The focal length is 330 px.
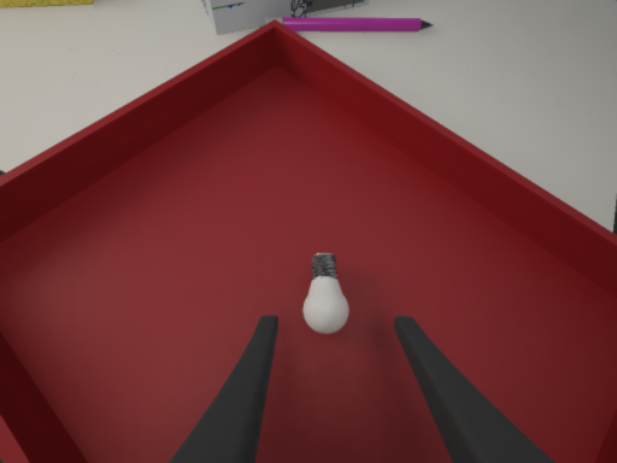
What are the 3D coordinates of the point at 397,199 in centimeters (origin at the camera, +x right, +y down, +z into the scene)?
(5.7, -2.1, 21.3)

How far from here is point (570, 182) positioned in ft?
0.754

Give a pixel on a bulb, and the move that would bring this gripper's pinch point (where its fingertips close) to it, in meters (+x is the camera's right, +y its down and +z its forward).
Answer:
[325, 297], offset (-0.002, -0.003, 0.032)

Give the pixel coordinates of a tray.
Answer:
(231,240)

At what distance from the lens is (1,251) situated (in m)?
0.185

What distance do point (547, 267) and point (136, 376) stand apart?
0.234 metres

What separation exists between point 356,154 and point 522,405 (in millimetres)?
170

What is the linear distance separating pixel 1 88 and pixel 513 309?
379 millimetres

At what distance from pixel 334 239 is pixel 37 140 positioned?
21.3 centimetres

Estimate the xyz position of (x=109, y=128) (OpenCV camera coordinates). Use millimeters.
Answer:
(-117, -60, 192)

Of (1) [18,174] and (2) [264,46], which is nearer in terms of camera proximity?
(1) [18,174]

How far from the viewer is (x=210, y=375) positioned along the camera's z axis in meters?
0.161

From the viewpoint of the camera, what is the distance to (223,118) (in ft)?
0.780

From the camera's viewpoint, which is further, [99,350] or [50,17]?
[50,17]

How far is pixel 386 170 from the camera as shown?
22.3 cm

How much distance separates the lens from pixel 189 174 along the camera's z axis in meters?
0.215

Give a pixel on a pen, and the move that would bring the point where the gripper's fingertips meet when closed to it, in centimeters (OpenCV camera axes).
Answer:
[351, 24], offset (2.7, -21.5, 16.1)

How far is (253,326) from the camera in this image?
173mm

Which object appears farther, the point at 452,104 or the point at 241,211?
the point at 452,104

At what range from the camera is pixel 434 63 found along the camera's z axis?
0.923 ft
